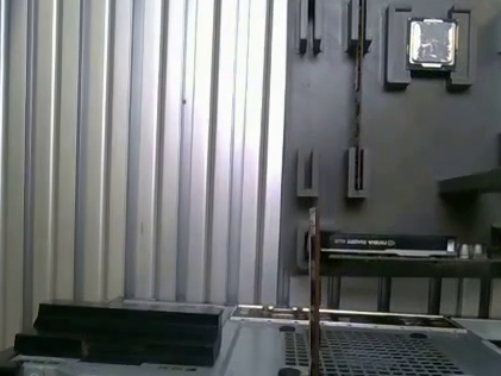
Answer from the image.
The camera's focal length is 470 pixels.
Is the processor chip located at 432,36's width under 0.7 inches?
no
